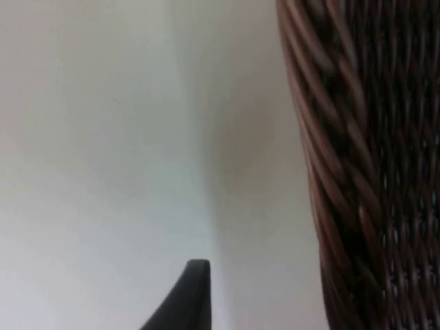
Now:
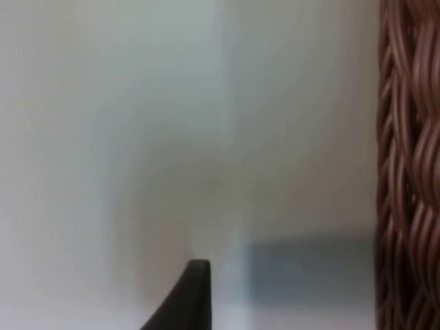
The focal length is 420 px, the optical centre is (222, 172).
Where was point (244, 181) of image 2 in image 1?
[205, 154]
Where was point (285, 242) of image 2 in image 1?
[244, 201]
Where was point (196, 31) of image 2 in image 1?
[156, 45]
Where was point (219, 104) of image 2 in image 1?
[179, 97]
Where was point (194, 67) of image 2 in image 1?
[157, 71]
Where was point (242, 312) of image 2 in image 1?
[214, 257]
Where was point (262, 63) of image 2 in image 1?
[210, 63]
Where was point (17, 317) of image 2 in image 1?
[46, 259]
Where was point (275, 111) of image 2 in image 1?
[224, 99]
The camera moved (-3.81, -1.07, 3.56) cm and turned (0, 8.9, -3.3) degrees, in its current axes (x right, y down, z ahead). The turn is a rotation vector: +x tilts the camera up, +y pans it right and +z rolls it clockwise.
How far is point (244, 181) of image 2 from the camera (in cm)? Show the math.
Match in image 1: (205, 154)
Lens distortion: small
Without the rotation = (205, 154) rotated by (0, -8.9, 3.3) degrees = (140, 151)
Shift in x = 140 − 244 = -104 px
Pixels from centre = 140 − 222 = -82 px
Depth = (focal length × move right − pixels from centre × move ahead) ÷ shift = (420 × (-3.81) − (-82) × 3.56) ÷ (-104) = (-1600.2 − (-291.92)) ÷ (-104) = -1308.28 ÷ (-104) = 12.6 cm
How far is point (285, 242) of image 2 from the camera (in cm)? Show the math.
Match in image 1: (244, 201)
Lens distortion: small
Without the rotation = (244, 201) rotated by (0, -8.9, 3.3) degrees = (177, 200)
Shift in x = 177 − 285 = -108 px
Pixels from centre = 177 − 222 = -45 px
Depth = (focal length × move right − pixels from centre × move ahead) ÷ shift = (420 × (-3.81) − (-45) × 3.56) ÷ (-108) = (-1600.2 − (-160.2)) ÷ (-108) = -1440 ÷ (-108) = 13.3 cm
